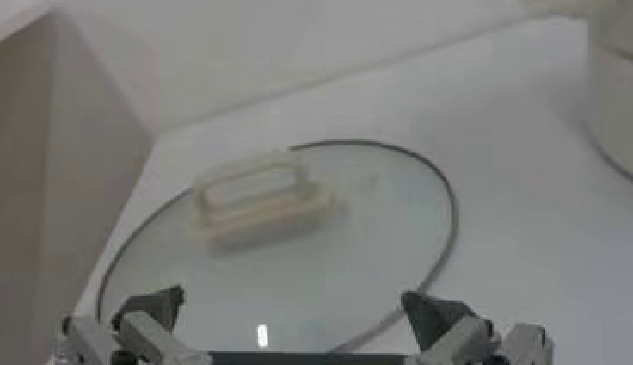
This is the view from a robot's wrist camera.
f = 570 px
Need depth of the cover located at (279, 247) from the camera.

About 0.423m.

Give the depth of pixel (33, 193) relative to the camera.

About 0.763m.

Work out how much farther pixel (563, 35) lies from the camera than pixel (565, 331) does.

0.292m behind.

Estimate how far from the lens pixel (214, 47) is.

About 0.672m from the camera.

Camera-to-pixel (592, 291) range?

The camera is 0.314m from pixel (592, 291).

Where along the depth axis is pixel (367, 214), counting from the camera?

0.428m from the camera.

